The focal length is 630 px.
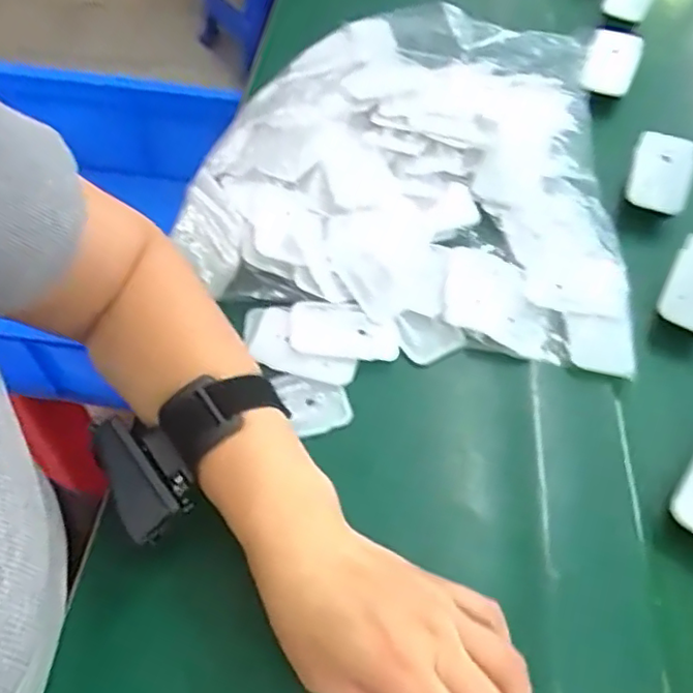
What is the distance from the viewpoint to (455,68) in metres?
0.51

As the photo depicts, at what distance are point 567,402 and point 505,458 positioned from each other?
0.06 m

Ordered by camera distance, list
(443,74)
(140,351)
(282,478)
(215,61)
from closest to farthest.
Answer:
(282,478), (140,351), (443,74), (215,61)

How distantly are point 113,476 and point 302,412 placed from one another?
118 millimetres

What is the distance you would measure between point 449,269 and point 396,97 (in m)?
0.15

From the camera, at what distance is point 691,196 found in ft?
1.50

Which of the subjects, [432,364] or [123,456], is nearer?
[123,456]

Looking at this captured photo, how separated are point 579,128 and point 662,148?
6.1 centimetres

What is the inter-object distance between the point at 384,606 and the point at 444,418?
0.456 feet

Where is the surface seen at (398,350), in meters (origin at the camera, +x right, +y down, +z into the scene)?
(0.034, 0.002, 0.413)

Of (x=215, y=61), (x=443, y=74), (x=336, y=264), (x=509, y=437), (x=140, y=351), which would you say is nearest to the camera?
(x=140, y=351)

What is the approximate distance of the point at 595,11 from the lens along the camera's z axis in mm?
625

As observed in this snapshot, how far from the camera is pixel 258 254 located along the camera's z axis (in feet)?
1.38

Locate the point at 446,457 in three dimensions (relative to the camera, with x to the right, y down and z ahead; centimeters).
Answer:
(5.9, 6.6, 37.5)

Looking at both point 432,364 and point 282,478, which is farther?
point 432,364

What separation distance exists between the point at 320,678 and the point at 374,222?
28.4 centimetres

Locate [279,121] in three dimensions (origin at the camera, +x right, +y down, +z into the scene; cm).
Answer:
(-4.8, -16.3, 45.3)

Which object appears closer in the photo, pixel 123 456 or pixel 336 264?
pixel 123 456

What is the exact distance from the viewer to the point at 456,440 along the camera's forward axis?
0.38 meters

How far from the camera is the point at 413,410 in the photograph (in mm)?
390

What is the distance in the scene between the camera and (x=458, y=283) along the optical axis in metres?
0.43

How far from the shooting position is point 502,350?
409 mm

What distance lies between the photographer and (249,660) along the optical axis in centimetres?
31.3
